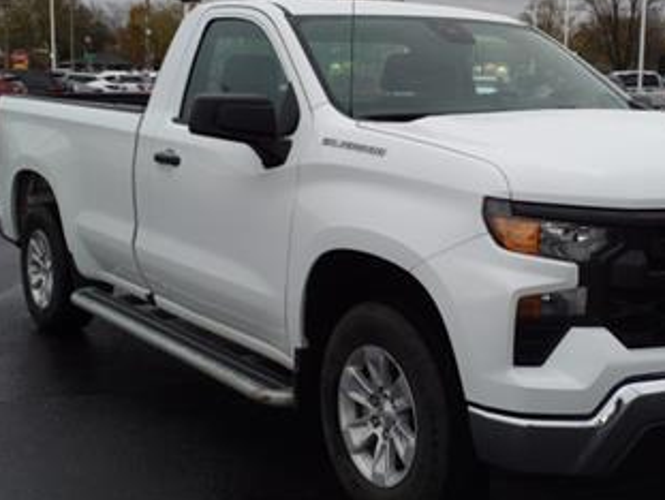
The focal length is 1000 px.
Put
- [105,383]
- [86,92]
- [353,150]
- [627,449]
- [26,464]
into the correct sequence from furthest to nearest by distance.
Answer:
1. [86,92]
2. [105,383]
3. [26,464]
4. [353,150]
5. [627,449]

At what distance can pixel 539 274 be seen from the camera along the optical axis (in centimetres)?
297

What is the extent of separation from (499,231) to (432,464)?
0.87 meters

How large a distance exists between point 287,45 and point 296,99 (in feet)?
1.13

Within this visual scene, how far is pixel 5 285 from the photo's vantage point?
28.6 feet

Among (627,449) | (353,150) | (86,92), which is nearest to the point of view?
(627,449)

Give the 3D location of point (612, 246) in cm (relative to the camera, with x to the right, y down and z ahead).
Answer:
(85, -1, 297)

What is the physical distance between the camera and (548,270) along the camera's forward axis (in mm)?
2962

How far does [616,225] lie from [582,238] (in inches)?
4.4

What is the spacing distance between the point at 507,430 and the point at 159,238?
8.23 feet

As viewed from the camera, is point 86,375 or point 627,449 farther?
point 86,375

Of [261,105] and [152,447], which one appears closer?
[261,105]

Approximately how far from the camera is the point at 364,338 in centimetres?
363

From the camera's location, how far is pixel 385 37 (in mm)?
4505

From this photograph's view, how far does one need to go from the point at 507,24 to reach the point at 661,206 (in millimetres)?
2407

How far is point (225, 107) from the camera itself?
3797 mm

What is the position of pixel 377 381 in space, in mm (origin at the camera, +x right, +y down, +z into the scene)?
(167, 480, 3689)

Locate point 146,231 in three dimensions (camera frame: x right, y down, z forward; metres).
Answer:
(-0.94, -0.10, 5.18)

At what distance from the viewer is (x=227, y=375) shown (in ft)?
14.1

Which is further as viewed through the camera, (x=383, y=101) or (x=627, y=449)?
(x=383, y=101)

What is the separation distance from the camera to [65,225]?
6235 millimetres

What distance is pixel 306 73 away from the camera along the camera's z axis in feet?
13.6

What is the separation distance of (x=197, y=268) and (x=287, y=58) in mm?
1077
